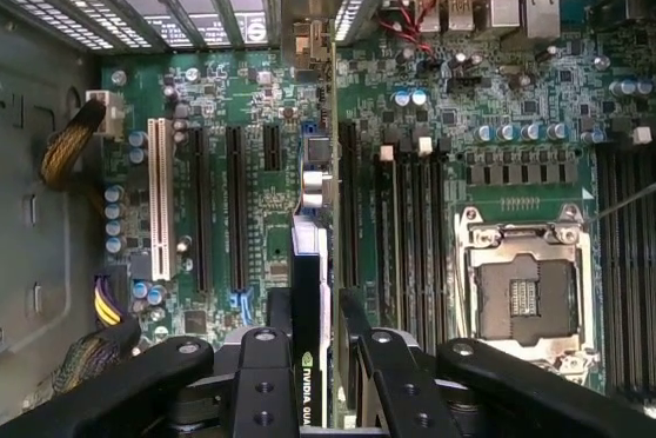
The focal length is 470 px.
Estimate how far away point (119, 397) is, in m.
0.087
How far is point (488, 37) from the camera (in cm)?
24.7
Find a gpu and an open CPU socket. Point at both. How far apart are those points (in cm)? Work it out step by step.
Gpu: pixel (309, 250), depth ≈ 14.6 cm
Open CPU socket: pixel (521, 290), depth ≈ 25.3 cm
Offset across the image ≈ 13.1 cm
Depth offset = 25.3 - 14.6 = 10.7 cm
Total distance = √(offset across the image² + depth offset²) = √(13.1² + 10.7²) = 16.9 cm
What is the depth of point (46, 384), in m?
0.205
